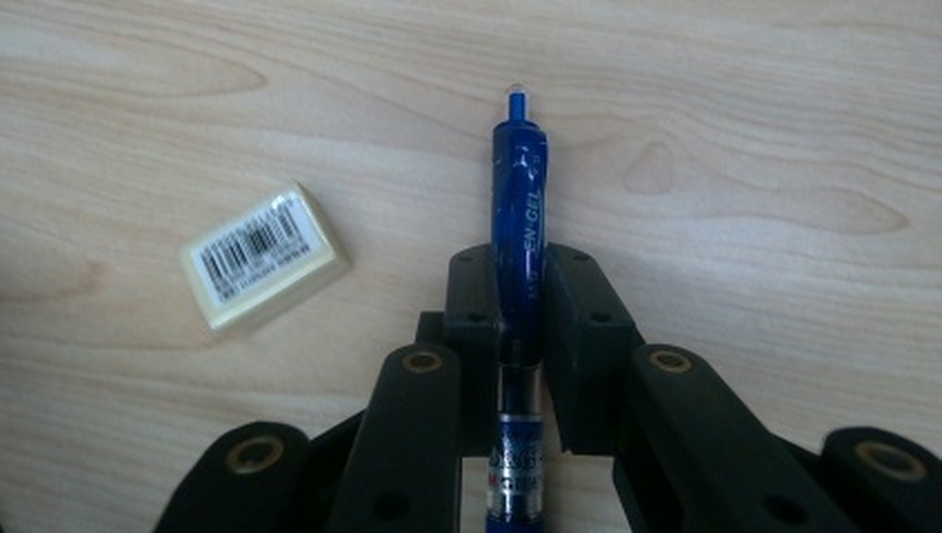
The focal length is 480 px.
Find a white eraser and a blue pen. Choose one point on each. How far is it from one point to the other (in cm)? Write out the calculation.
White eraser: at (261, 260), depth ~ 10.7 cm
Blue pen: at (514, 469), depth ~ 8.4 cm
Offset across the image ~ 6.6 cm
Depth offset = 10.7 - 8.4 = 2.3 cm
Distance = sqrt(offset across the image**2 + depth offset**2) = sqrt(6.6**2 + 2.3**2) = 7.0 cm
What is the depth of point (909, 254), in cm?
11.0
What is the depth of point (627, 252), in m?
0.115
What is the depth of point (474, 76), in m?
0.128
